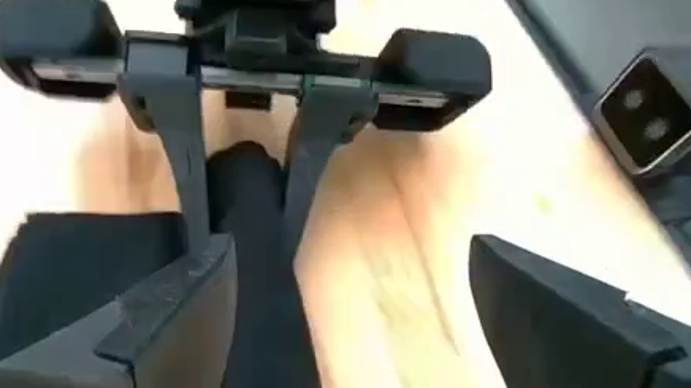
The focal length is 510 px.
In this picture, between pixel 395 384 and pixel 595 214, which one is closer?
pixel 395 384

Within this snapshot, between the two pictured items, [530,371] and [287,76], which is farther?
[287,76]

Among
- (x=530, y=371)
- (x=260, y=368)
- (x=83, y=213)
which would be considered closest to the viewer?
(x=530, y=371)

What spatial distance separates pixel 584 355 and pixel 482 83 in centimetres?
15.7

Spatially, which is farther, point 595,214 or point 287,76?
point 595,214

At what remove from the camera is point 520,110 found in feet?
0.934

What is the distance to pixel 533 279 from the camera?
0.085 metres

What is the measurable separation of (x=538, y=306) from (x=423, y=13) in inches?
10.73

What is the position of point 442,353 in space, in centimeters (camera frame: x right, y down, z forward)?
(3.8, 6.3, 20.9)

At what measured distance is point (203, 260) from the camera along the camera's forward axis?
89 mm

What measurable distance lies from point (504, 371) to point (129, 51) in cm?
16.7

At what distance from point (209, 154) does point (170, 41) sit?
0.213 ft

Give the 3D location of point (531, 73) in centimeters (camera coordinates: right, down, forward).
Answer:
(10.6, -6.9, 30.1)

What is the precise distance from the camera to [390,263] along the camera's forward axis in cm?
22.6

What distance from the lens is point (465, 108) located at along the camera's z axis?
22.6cm

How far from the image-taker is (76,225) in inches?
8.43

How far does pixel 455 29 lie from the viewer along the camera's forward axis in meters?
0.316

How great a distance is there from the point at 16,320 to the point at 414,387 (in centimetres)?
15.5

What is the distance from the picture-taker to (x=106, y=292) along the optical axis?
0.665 ft

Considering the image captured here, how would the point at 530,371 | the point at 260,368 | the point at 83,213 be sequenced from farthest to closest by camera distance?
the point at 83,213 → the point at 260,368 → the point at 530,371

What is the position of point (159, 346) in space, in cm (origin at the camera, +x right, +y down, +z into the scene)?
(-2.4, 1.9, 6.3)

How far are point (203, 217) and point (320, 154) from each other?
52 millimetres

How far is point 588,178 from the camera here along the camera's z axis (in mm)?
265
